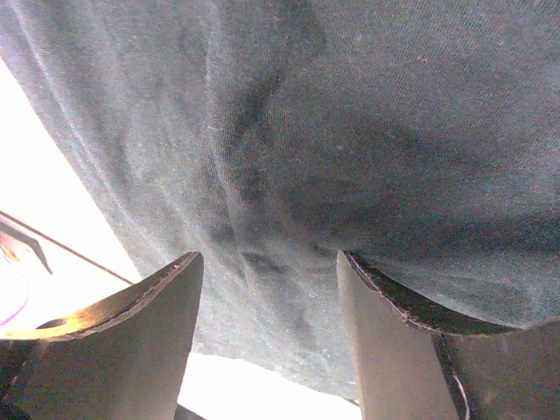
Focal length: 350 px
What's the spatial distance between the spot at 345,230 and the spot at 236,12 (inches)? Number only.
3.1
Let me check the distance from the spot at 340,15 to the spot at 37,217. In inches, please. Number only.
10.9
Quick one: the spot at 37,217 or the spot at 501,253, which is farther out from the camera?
spot at 37,217
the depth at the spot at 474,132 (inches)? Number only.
3.4
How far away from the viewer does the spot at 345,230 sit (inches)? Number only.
5.0
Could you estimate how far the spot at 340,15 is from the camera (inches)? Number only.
3.2
